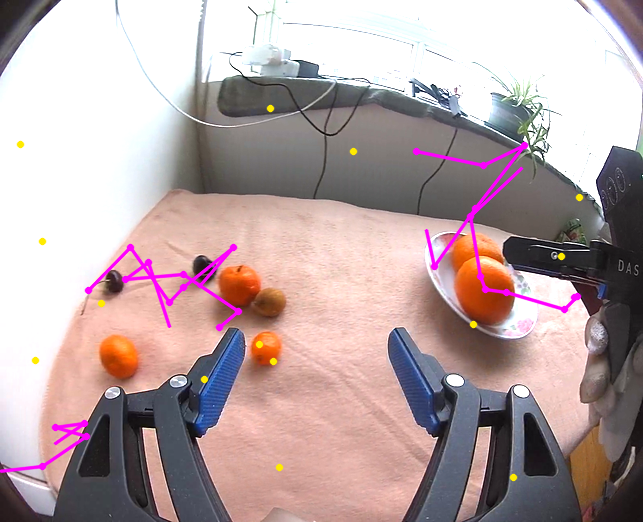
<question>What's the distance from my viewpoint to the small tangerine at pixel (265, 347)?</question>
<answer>179 mm.</answer>
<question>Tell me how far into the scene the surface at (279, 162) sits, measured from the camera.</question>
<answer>469 mm.</answer>
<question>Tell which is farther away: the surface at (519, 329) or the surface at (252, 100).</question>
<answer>The surface at (252, 100).</answer>
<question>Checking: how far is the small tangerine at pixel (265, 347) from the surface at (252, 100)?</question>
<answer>438 mm.</answer>
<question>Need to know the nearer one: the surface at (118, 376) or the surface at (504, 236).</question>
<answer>The surface at (118, 376).</answer>
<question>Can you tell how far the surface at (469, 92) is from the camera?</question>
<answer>834 mm.</answer>
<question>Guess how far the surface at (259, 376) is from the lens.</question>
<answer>178 mm.</answer>
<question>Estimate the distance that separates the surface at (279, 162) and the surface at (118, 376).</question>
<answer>456 mm.</answer>
